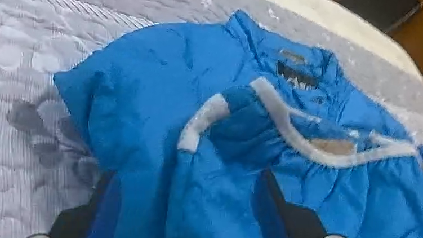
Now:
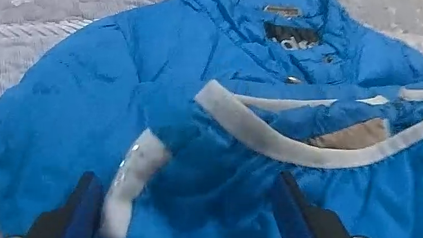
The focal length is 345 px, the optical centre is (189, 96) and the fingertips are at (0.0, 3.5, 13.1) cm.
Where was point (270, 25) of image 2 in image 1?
[281, 64]
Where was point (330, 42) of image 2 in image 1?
[324, 89]
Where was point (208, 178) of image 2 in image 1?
[245, 133]
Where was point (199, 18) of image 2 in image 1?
[233, 44]
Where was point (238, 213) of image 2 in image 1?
[252, 165]
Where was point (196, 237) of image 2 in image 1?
[230, 168]
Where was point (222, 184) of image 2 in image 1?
[249, 140]
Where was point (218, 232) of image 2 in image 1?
[241, 171]
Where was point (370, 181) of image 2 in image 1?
[338, 177]
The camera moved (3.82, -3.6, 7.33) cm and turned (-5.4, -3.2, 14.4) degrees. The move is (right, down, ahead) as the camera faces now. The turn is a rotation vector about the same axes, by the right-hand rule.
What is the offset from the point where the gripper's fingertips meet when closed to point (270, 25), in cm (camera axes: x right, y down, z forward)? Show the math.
Match in image 1: (281, 64)
Lens distortion: small
With the camera's turn undone = (281, 64) rotated by (5.4, 3.2, -14.4) degrees = (288, 5)
Shift in y = 5 - 25 = -20 px
Pixels from centre = 5 - 96 = -91 px
Depth = (focal length * move down - pixels from centre * move ahead) / shift = (345 * (-3.6) - (-91) * 7.33) / (-20) = (-1242 - (-667.03)) / (-20) = -574.97 / (-20) = 28.7 cm
Right of the camera: about 7.0 cm
Down from the camera: about -6.2 cm
Offset = (right, down, depth) - fingertips = (7.0, -6.2, 28.7) - (0.0, 3.5, 13.1) = (7.0, -9.7, 15.6) cm
Would the fingertips close on that exact spot? no
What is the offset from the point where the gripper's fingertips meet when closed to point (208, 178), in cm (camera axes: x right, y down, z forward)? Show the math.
Match in image 1: (245, 133)
Lens distortion: small
With the camera's turn undone = (245, 133) rotated by (5.4, 3.2, -14.4) degrees = (268, 83)
Shift in y = 83 - 178 = -95 px
Pixels from centre = 83 - 96 = -13 px
Depth = (focal length * move down - pixels from centre * move ahead) / shift = (345 * (-3.6) - (-13) * 7.33) / (-95) = (-1242 - (-95.29)) / (-95) = -1146.71 / (-95) = 12.1 cm
Right of the camera = (x - centre x) * depth / focal length = (208 - 189) * 12.1 / 345 = 0.7 cm
Down from the camera = (y - centre y) * depth / focal length = (178 - 96) * 12.1 / 345 = 2.9 cm
Offset = (right, down, depth) - fingertips = (0.7, 2.9, 12.1) - (0.0, 3.5, 13.1) = (0.7, -0.6, -1.0) cm
Would the fingertips close on that exact spot? yes
